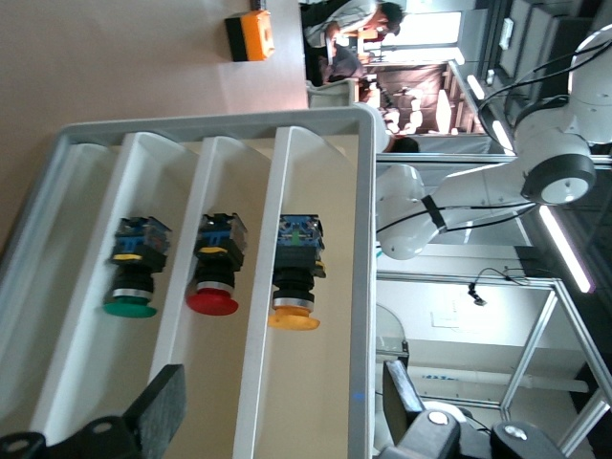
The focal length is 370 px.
Input: Checking: how far is pixel (x=25, y=408) from my camera right now? Answer in a sentence.
Output: Pixel (x=25, y=408) sits about 10 in away.
Input: What's nearer the camera in this picture, pixel (x=211, y=19) or the green button near (x=135, y=269)? Tell me briefly.
Output: Going with the green button near (x=135, y=269).
Input: what is distance of pixel (x=324, y=144) to the camera
Answer in a sentence.
Output: Pixel (x=324, y=144) sits about 12 in away.
Input: distance camera the red button near (x=216, y=269)
Answer in a sentence.
Output: It's 11 in away.
Input: When you look at this photo, can you tell me which of the two, pixel (x=163, y=177) or pixel (x=71, y=352), is positioned farther away from the camera that took it? Tell me briefly.
Output: Pixel (x=163, y=177), by depth.
Input: Could you estimate how far pixel (x=13, y=169) is from the camera? Answer in a sentence.
Output: It's about 12 in away.
